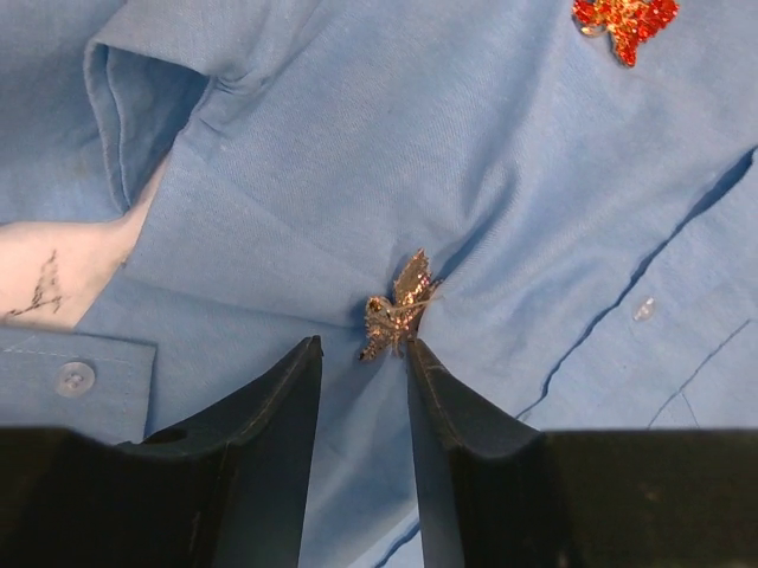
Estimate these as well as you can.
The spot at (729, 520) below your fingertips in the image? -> Yes.
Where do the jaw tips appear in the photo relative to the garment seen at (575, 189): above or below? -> In the photo, the jaw tips are below the garment seen at (575, 189).
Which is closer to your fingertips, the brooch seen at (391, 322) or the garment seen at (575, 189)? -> My pick is the brooch.
